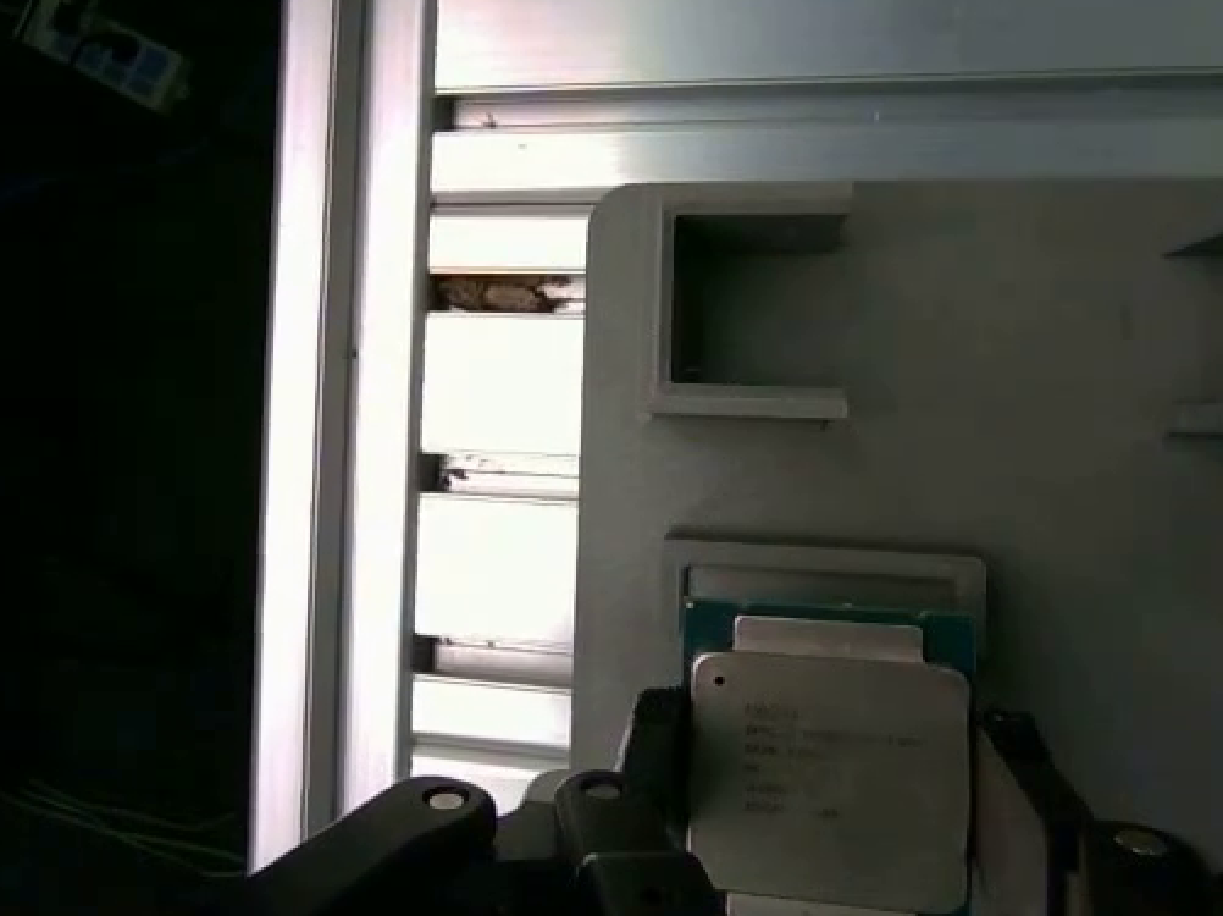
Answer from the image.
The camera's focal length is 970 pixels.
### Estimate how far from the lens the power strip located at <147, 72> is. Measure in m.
1.073

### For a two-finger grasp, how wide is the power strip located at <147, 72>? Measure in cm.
6.9

